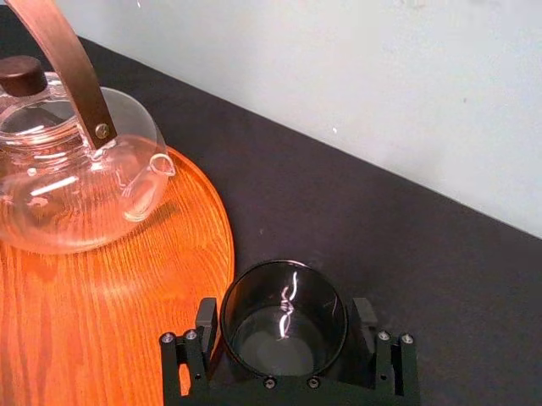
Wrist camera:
Need the closer of the surface at (251, 314) and the surface at (380, 116) to the camera.
Answer: surface at (251, 314)
What's the range from the camera to the round wooden tray at (128, 321), in centimetres? Number only.
Answer: 22.3
Which of the black table at (356, 220) and the surface at (416, 326) is at the front, depth-wise?
Answer: surface at (416, 326)
How much distance lies between the black table at (356, 220) and the round wooden tray at (128, 321), point to point, in centimetres? Number only.
Answer: 19.4
Given the surface at (340, 260) and the surface at (300, 344), return the one closer to the camera.
Answer: surface at (300, 344)
what is distance between the surface at (388, 69) and the surface at (300, 344)
Measure in centimetres. Number only.
Answer: 22.6
